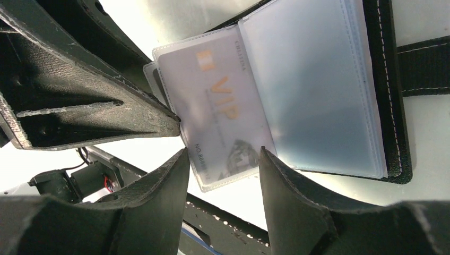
Input: Hey, how wide's the grey-silver credit card at (x=223, y=122)? I need it in centimeters.
Output: 5.0
Input: Please tell me how long the grey-silver credit card at (x=223, y=122) is. I need it in centimeters.
Output: 9.1
Input: Which one is deeper in the image, the grey-silver credit card at (x=223, y=122) or the card holder at (x=395, y=106)?
Output: grey-silver credit card
Input: Length of the straight line joining the card holder at (x=395, y=106) and the grey-silver credit card at (x=223, y=122)? I need it in centimeters.
Output: 8.7
